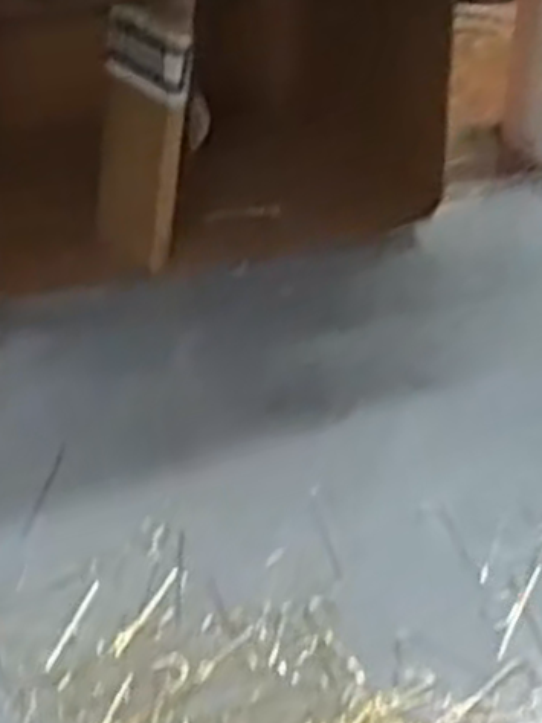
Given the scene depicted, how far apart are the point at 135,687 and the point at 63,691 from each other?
0.093ft

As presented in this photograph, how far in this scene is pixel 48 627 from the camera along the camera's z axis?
0.511 metres

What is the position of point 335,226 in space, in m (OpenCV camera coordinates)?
(0.040, -0.084, 0.763)

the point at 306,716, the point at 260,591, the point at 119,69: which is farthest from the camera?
the point at 119,69

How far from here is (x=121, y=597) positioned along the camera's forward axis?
0.524 meters

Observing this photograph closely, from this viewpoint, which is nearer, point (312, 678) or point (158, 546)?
point (312, 678)

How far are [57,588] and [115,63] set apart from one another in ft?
1.005

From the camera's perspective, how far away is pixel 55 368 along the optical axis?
0.649 meters

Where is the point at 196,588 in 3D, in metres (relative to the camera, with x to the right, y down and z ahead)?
(-0.032, 0.099, 0.528)

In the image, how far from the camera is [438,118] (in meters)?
0.710

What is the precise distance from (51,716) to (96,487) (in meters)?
0.132

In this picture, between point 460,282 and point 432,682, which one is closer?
point 432,682

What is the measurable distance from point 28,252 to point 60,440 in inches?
6.89

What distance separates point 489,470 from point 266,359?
138mm

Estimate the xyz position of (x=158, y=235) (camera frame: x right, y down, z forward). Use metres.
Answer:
(-0.065, -0.072, 0.710)

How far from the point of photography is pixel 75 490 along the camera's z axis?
0.579 m

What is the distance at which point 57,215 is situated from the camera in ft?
2.526

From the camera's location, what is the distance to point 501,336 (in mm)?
679

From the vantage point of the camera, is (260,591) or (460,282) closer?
(260,591)

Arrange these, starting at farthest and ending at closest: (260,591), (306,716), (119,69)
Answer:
1. (119,69)
2. (260,591)
3. (306,716)

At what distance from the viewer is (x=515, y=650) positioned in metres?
0.497

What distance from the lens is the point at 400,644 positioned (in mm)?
499

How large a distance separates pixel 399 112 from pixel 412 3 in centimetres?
6.6
